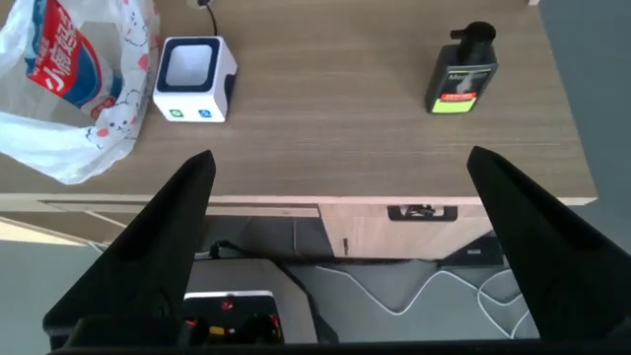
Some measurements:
1. what is distance between point (384, 137) and point (77, 105)
Give it in cm. Format: JSON
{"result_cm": 45.6}
2. At what distance from the camera does point (563, 23) appear? Give it in cm. Format: JSON
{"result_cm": 147.0}
3. From the camera, how far is point (55, 46)? Give it in cm. Format: JSON
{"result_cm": 43.8}
4. Compute the depth of point (502, 60) in camera coordinates. Give it in cm. Format: JSON
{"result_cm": 49.9}
5. What's the front-to-back distance from point (384, 137) to point (326, 255), relative to the camera? Give it in cm. Format: JSON
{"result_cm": 64.2}
